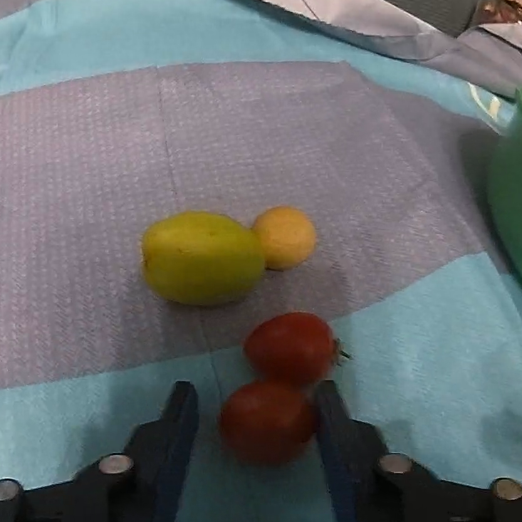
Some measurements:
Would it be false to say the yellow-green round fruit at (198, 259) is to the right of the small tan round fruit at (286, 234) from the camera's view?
yes

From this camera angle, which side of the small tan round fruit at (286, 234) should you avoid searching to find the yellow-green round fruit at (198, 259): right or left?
right

